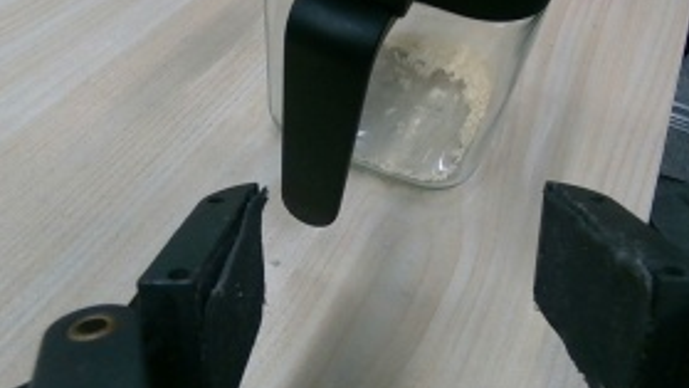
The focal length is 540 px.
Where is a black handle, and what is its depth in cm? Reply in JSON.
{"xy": [339, 25], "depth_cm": 10.4}
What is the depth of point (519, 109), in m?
0.201
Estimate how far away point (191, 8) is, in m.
0.219
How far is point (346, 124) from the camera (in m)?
0.115
